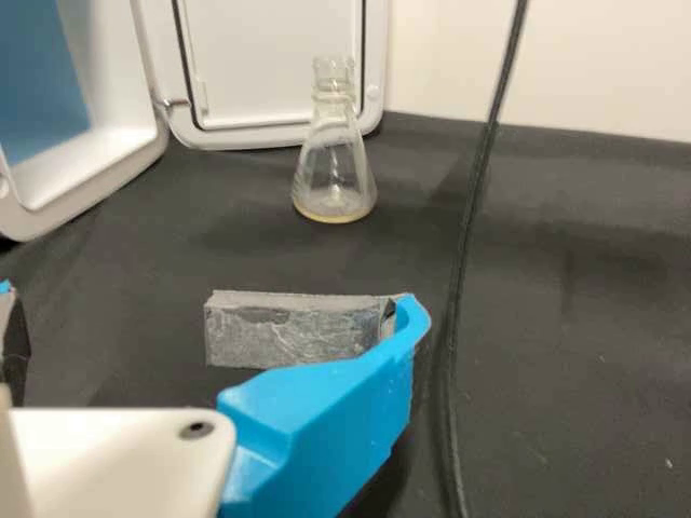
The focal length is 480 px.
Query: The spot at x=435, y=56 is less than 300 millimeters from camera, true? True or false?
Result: false
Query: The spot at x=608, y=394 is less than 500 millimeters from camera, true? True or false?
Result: true
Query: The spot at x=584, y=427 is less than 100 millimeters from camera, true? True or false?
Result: false
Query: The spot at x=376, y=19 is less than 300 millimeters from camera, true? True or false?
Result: false
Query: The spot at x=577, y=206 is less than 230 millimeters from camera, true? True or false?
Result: false
